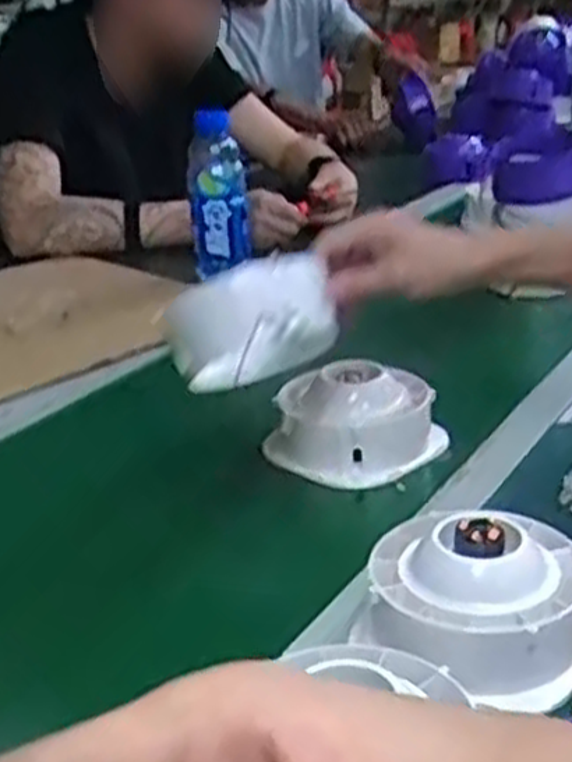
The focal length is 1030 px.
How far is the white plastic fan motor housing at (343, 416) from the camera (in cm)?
87.0
